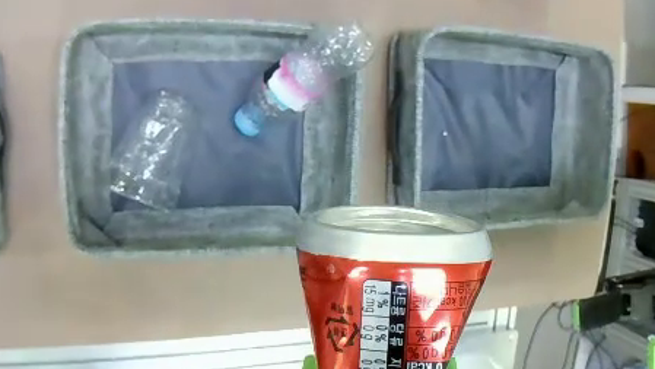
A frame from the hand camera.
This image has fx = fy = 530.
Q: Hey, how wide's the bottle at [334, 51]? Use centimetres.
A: It's about 5.1 centimetres across.
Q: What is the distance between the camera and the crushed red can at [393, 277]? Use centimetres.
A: Maybe 10.9 centimetres.
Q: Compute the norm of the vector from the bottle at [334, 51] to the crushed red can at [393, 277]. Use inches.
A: 15.1 inches
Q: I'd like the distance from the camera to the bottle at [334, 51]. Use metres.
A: Somewhere near 0.443 metres.
